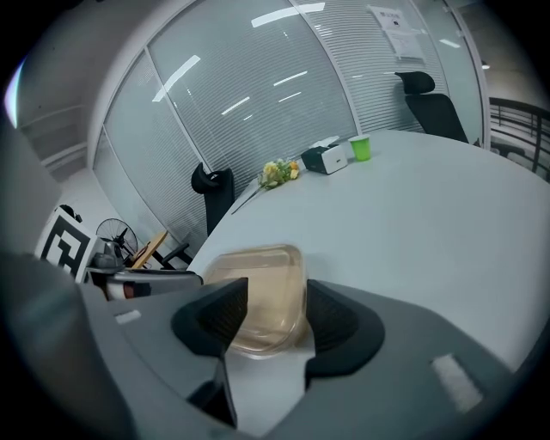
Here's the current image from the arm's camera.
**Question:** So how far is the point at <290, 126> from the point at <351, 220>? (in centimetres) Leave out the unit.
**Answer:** 76.6

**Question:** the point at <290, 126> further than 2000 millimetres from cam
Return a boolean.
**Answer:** False

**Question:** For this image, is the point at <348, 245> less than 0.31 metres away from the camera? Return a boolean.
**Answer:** True

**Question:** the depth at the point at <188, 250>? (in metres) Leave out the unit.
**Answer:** 1.525

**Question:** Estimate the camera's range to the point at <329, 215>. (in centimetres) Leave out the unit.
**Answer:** 23.1

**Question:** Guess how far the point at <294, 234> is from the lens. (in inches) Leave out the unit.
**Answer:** 9.3

